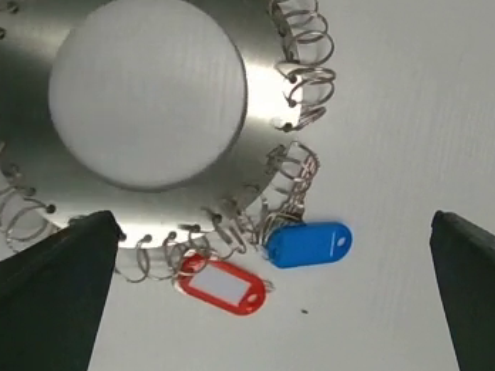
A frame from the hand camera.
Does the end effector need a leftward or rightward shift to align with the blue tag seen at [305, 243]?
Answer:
right
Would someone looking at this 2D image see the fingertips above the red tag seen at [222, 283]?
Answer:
yes
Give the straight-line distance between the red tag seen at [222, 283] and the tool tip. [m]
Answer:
0.137m
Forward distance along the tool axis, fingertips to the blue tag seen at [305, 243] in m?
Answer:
0.064m
